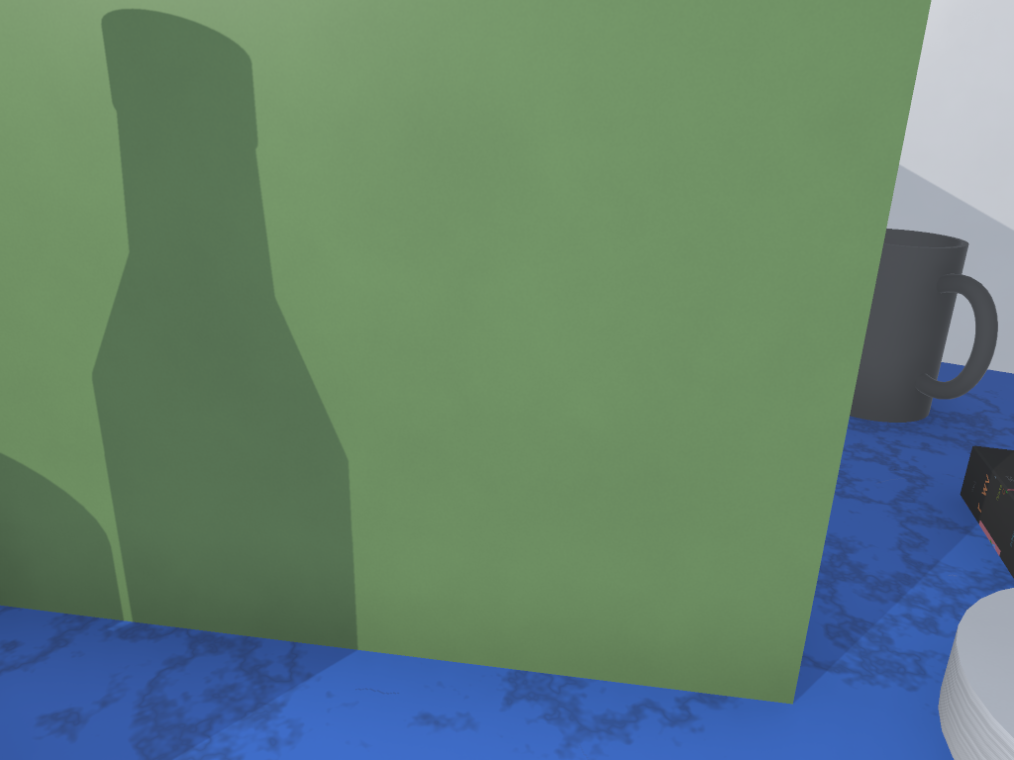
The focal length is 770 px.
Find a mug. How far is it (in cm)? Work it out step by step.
Position in the image: (919, 328)
Opposite edges: (914, 421), (951, 236)
Size in pixels = √((951 − 914)² + (421 − 236)²) = 189 px
Real size ≈ 11.0 cm
Distance from the camera = focal length × real size / size in pixels = 770 × 11.0 / 189 = 44.8 cm
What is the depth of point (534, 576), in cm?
23.3
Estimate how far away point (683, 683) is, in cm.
23.8
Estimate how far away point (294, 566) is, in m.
0.24
